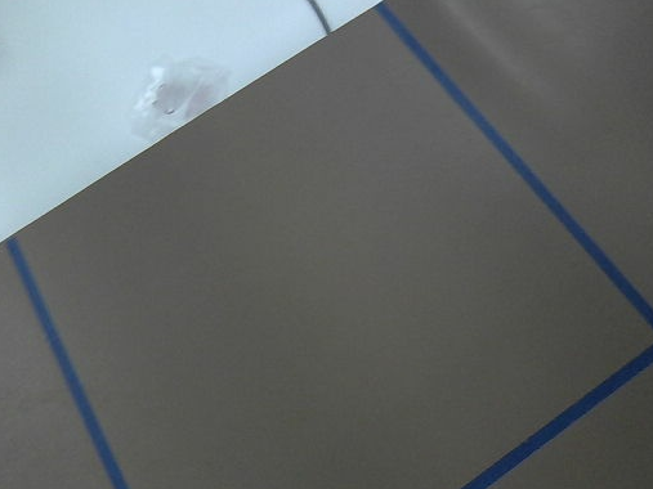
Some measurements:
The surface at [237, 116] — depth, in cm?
56.6 cm

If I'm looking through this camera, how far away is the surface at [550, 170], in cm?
49.7 cm

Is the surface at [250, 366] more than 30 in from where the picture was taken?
no

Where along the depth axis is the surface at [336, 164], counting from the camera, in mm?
532 mm

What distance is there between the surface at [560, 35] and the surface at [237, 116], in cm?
30.7 cm

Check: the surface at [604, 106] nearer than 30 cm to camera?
no

